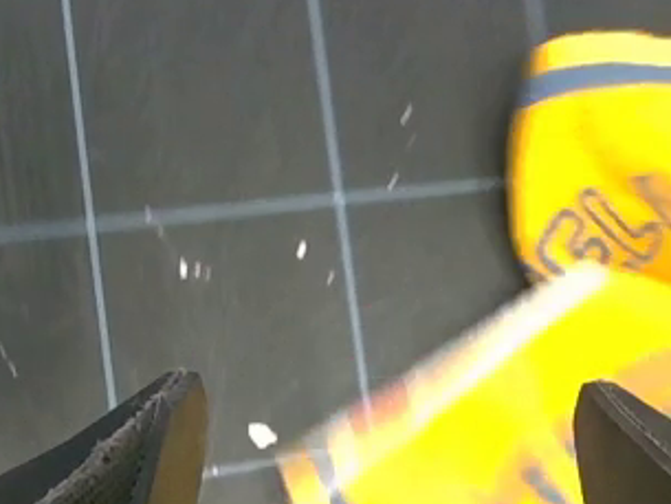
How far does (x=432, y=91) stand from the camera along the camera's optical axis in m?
0.393

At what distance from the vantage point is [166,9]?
14.97 inches

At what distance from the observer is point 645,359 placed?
1.177 ft

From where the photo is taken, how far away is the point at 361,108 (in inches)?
15.25

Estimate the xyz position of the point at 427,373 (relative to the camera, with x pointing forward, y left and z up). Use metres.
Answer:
(0.377, -0.041, -0.053)

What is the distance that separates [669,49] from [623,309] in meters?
0.121

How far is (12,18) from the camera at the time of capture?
1.217ft

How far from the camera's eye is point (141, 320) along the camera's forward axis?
0.363m

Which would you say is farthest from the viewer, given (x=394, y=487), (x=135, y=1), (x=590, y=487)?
(x=135, y=1)

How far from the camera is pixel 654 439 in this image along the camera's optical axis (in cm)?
10.8

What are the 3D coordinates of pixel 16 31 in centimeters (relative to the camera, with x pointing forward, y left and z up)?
(37.0, 13.0, 9.0)

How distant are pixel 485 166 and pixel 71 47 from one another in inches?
7.25

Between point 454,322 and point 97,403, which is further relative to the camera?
point 454,322

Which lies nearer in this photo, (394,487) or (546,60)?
(394,487)

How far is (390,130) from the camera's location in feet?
1.273

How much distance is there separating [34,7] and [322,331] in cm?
18.0

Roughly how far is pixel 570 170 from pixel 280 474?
0.601 ft

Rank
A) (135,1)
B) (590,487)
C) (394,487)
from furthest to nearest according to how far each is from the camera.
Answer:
1. (135,1)
2. (394,487)
3. (590,487)

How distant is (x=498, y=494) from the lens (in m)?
0.351

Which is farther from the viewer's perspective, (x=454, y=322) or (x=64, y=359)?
(x=454, y=322)

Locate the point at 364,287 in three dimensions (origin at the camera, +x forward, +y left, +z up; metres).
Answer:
(0.378, -0.013, -0.016)

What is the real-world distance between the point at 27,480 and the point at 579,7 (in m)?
0.372
